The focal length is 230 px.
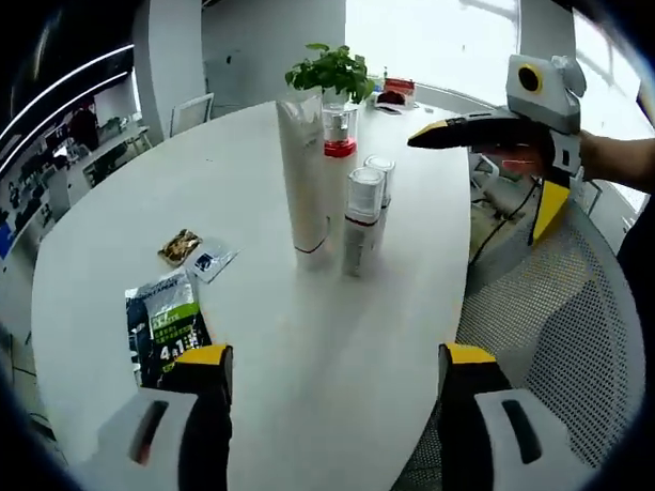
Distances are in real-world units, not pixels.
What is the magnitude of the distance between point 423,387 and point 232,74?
3695mm

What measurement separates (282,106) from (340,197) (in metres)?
0.13

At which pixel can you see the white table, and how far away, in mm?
(306,342), 201 mm

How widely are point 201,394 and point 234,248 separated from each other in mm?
245

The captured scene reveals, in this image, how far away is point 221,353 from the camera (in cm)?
9.2

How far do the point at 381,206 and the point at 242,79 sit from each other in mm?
3393

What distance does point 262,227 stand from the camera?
31.9 centimetres

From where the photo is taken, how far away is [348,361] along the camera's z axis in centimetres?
18.8

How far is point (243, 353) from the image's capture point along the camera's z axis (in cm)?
19.0

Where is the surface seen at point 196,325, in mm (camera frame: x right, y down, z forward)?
(-142, 86, 203)

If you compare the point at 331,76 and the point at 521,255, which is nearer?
the point at 521,255

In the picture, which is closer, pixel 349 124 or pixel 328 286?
pixel 349 124

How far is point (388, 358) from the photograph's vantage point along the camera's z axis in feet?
0.62

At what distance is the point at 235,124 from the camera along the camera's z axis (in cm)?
79.6

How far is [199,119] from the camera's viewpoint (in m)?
1.07

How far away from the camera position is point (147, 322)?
0.20m

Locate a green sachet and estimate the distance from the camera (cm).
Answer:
[168, 326], 19.6 cm

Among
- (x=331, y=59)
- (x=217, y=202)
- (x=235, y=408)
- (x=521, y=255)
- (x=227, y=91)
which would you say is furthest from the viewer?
(x=227, y=91)

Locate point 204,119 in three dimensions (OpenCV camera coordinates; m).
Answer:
(-0.804, -0.816, 1.144)
